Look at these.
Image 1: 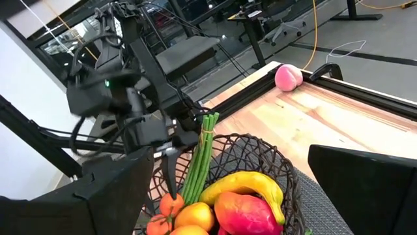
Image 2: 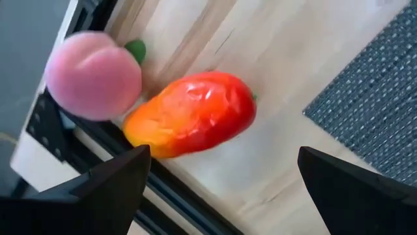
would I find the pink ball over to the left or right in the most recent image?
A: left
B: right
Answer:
A: left
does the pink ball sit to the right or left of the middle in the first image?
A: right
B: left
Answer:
A: right
